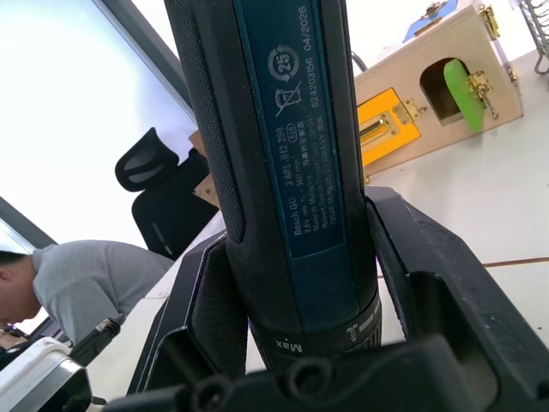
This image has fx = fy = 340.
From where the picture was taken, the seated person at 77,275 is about 89 centimeters away.
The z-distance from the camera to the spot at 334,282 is 7 centimeters.
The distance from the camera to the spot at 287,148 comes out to 6 centimeters.
